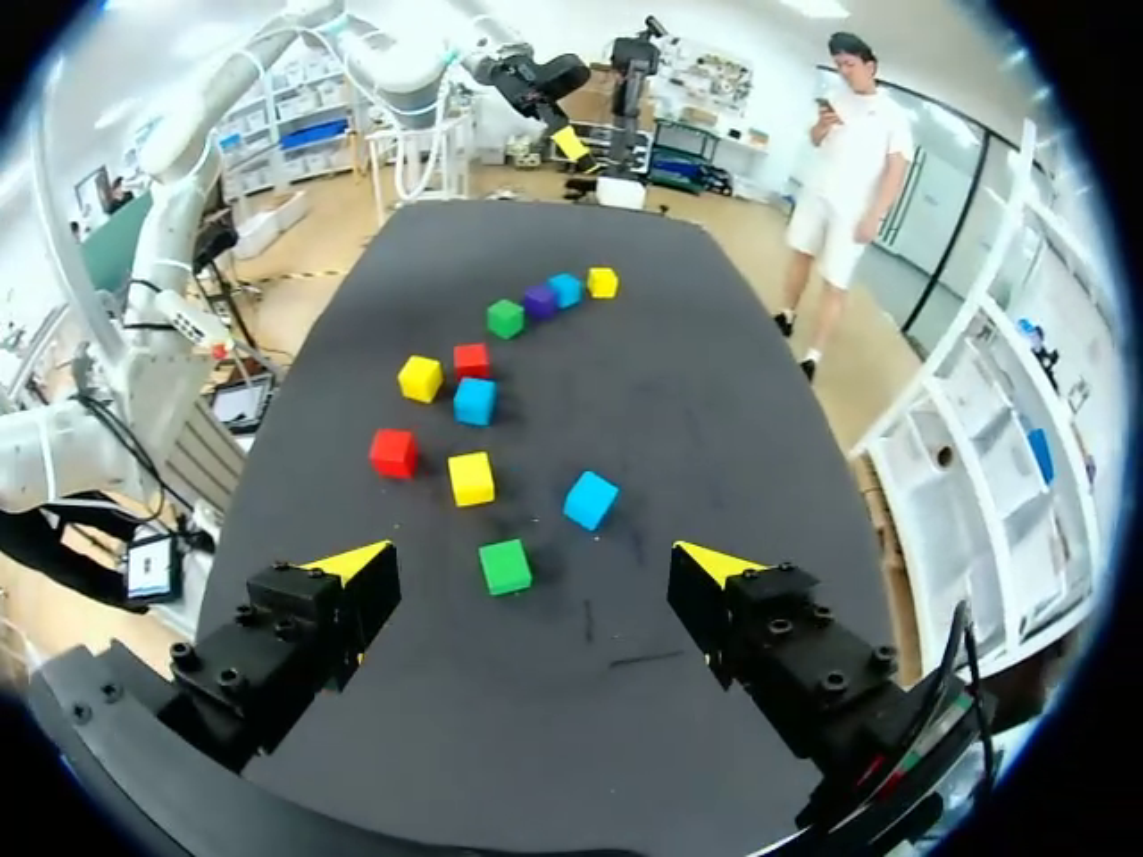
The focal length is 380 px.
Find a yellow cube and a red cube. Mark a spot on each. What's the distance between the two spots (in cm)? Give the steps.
Yellow cube: at (470, 472), depth ≈ 28.5 cm
Red cube: at (395, 447), depth ≈ 29.2 cm
Gap in the image plane ≈ 6.8 cm
Depth gap = 29.2 − 28.5 = 0.7 cm
Straight-line distance = √(gap in the image plane² + depth gap²) = √(6.8² + 0.7²) = 6.8 cm
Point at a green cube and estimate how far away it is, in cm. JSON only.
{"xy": [502, 561], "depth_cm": 24.4}
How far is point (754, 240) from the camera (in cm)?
271.3
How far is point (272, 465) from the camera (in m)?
0.299
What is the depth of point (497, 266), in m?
0.534
